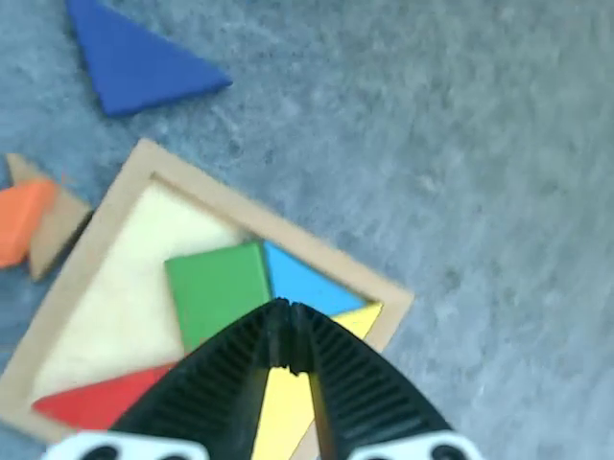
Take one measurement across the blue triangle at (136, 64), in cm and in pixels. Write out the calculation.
Physical size ≈ 3.2 cm
Opposite edges: (109, 115), (153, 34)
Apparent size = √((153 − 109)² + (115 − 34)²) = 92 px
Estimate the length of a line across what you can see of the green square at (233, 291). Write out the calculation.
Physical size ≈ 3.5 cm
Opposite edges: (175, 306), (267, 283)
Apparent size = √((267 − 175)² + (306 − 283)²) = 95 px
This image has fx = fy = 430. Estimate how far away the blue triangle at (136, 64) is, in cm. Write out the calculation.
Distance = focal length × physical size / apparent size = 430 × 3.2 / 92 = 15.0 cm
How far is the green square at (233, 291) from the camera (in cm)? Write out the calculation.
Distance = focal length × physical size / apparent size = 430 × 3.5 / 95 = 15.8 cm
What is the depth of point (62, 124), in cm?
15.9
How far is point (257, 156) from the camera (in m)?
0.168
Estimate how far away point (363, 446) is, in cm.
7.8
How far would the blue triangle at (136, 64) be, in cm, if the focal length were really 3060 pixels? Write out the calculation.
Distance = focal length × physical size / apparent size = 3060 × 3.2 / 92 = 106.4 cm
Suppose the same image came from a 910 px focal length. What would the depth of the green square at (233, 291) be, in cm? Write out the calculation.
Distance = focal length × physical size / apparent size = 910 × 3.5 / 95 = 33.5 cm
